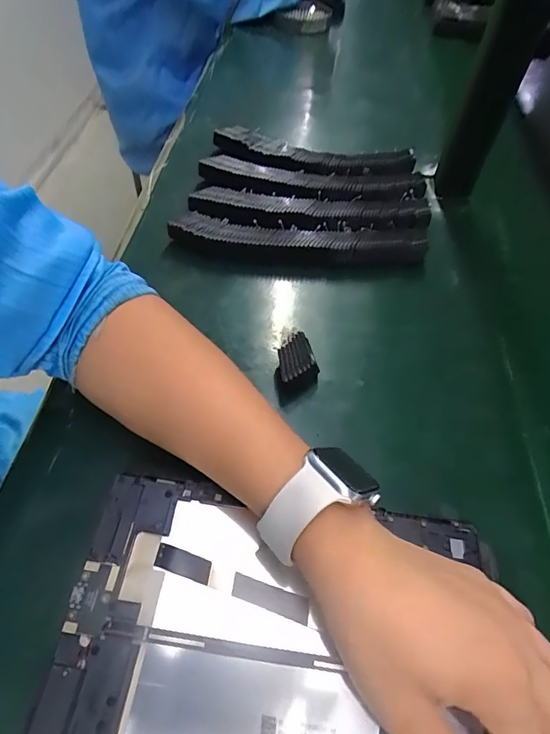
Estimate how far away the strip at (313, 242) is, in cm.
46.6
